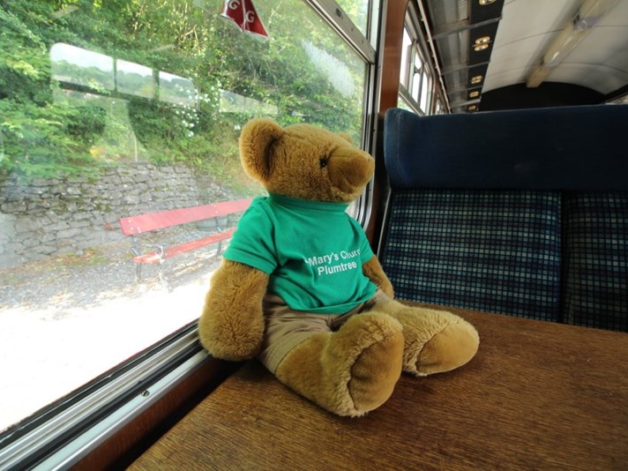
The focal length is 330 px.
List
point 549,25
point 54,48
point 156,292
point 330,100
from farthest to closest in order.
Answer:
point 549,25
point 330,100
point 156,292
point 54,48

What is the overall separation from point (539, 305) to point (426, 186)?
2.16 feet

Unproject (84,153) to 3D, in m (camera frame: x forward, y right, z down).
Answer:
(0.61, -0.43, -0.15)

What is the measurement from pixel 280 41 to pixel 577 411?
1.32 m

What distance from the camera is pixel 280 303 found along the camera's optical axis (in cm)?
73

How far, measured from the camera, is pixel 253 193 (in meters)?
1.14

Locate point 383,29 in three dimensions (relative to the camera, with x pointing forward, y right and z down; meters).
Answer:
(1.92, 0.41, -1.21)

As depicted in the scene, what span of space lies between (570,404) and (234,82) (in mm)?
1135

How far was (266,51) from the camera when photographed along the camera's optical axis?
1.11m

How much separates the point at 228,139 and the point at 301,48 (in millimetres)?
608

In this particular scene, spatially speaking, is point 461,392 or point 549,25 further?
point 549,25

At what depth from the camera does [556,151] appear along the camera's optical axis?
1.27 metres

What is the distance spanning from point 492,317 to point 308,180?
2.46ft

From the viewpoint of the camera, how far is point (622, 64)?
6.62 m

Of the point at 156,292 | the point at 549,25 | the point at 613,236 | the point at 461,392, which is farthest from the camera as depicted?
the point at 549,25

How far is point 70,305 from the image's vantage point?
2.12ft

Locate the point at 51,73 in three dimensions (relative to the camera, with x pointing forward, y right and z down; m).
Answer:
(0.55, -0.45, -0.27)

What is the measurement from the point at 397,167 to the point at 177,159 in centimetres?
100

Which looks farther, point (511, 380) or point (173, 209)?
point (173, 209)

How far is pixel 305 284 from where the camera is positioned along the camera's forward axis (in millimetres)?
734

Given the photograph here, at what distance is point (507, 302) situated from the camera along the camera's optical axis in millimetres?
1312

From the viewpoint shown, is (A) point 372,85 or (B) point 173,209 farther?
(A) point 372,85

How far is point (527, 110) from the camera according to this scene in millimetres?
1301
